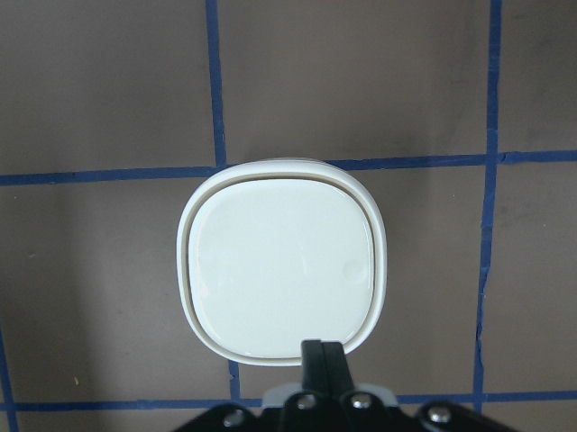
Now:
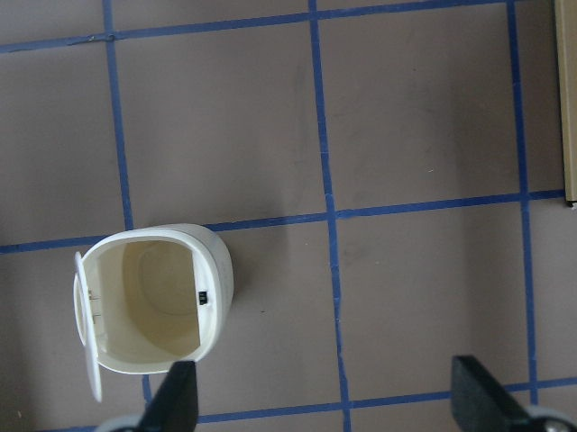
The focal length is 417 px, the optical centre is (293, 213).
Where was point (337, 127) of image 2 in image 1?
[517, 34]
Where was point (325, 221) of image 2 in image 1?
[483, 166]
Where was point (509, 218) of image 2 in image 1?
out of view
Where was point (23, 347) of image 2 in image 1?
[82, 303]
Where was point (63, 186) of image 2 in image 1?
[136, 98]
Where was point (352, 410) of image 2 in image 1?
[484, 404]
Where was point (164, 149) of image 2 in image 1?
[274, 54]
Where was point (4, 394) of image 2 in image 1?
[58, 357]
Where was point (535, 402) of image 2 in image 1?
out of view
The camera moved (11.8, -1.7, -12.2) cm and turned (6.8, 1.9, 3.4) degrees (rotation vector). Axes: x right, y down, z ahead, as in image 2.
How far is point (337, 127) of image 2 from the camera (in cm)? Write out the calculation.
Match in image 1: (517, 34)
Lens distortion: small
With the camera's turn undone = (517, 34) rotated by (-6.8, -1.9, -3.4) degrees = (481, 81)
Shift in x = 481 - 337 = 144 px
Pixels from centre = 481 - 293 = 188 px
Depth = (focal length * move right - pixels from centre * move ahead) / shift = (417 * 11.8 - 188 * (-12.2)) / 144 = (4920.6 - (-2293.6)) / 144 = 7214.2 / 144 = 50.1 cm
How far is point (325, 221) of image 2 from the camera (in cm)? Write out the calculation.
Match in image 1: (483, 166)
Lens distortion: small
With the camera's turn undone = (483, 166) rotated by (-6.8, -1.9, -3.4) degrees = (464, 205)
Shift in x = 464 - 325 = 139 px
Pixels from centre = 464 - 293 = 171 px
Depth = (focal length * move right - pixels from centre * move ahead) / shift = (417 * 11.8 - 171 * (-12.2)) / 139 = (4920.6 - (-2086.2)) / 139 = 7006.8 / 139 = 50.4 cm
